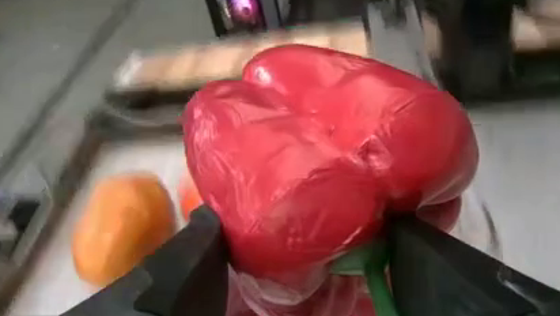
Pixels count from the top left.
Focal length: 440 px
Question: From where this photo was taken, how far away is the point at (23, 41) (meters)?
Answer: About 3.016 m.

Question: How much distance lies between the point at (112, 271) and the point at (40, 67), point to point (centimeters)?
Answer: About 282.6 cm.

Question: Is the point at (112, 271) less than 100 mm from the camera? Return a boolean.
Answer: False

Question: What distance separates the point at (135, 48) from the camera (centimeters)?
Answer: About 257.9 cm.

